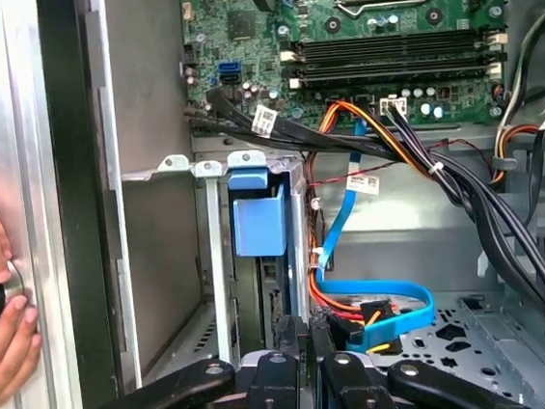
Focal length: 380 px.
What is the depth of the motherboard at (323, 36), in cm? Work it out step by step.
Real size ≈ 23.8 cm
Edge pixels: (184, 36), (505, 36)
Size in pixels = 505 − 184 = 321 px
Depth = focal length × real size ÷ size in pixels = 380 × 23.8 ÷ 321 = 28.2 cm
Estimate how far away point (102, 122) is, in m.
0.165
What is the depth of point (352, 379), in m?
0.103
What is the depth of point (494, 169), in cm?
29.4
